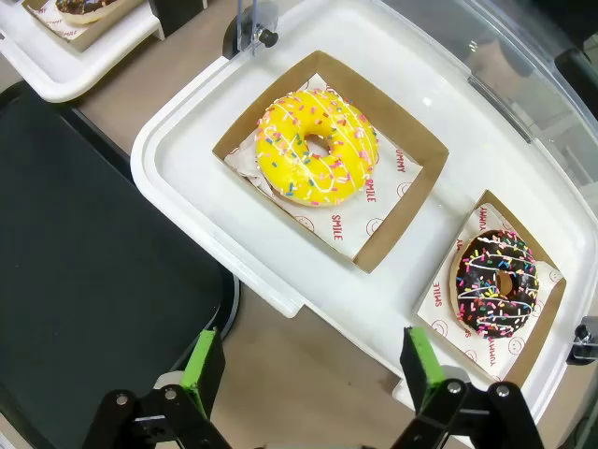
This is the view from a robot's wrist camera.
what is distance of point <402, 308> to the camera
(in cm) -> Around 25.9 centimeters.
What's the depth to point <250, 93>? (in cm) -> Around 27.1 centimeters.
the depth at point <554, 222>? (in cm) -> Around 30.3 centimeters.
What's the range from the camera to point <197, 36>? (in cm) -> Around 28.2 centimeters.
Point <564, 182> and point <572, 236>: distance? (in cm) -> Around 6.5 centimeters.
